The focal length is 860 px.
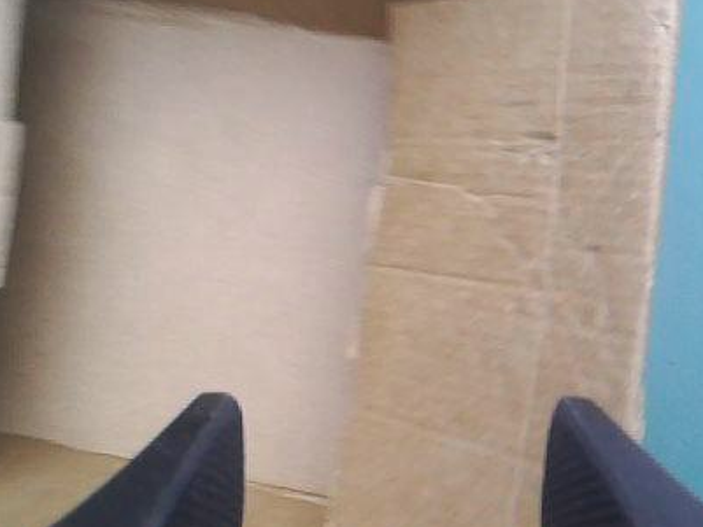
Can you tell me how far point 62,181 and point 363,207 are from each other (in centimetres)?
11.9

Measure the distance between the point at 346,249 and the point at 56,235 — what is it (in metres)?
0.113

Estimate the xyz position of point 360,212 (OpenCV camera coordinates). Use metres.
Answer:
(0.003, -0.019, 0.326)

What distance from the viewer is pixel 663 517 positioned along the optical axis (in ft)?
0.287

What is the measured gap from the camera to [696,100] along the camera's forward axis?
312 mm

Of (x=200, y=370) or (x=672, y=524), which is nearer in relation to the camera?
(x=672, y=524)

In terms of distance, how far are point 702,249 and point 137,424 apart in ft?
0.719

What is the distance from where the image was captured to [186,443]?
102 millimetres

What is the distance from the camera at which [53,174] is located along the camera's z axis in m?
0.344

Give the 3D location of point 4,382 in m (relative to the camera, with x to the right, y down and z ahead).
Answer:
(-0.133, 0.046, 0.342)

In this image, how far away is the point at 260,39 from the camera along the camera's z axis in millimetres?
335

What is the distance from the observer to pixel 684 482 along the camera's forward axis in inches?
12.14

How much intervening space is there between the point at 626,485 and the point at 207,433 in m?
0.048

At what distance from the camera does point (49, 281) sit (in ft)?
1.121

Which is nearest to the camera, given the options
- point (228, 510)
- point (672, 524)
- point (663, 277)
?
point (672, 524)

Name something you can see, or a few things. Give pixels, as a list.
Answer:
- box (183, 221)

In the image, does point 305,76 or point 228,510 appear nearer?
point 228,510

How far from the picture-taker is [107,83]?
1.124 ft
